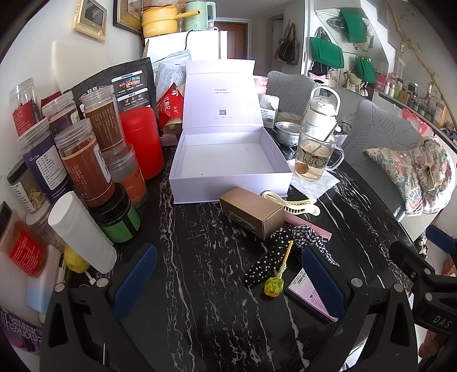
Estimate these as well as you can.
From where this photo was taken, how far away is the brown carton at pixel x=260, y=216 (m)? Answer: Looks like 0.23 meters.
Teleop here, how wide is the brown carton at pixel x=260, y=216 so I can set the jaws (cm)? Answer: I'd estimate 5 centimeters.
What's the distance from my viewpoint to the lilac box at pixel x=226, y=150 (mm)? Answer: Its depth is about 460 millimeters.
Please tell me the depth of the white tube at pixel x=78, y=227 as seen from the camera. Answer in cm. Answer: Maybe 16 centimeters.
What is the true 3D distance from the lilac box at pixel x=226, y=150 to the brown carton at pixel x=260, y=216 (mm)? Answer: About 279 millimeters, straight-line.
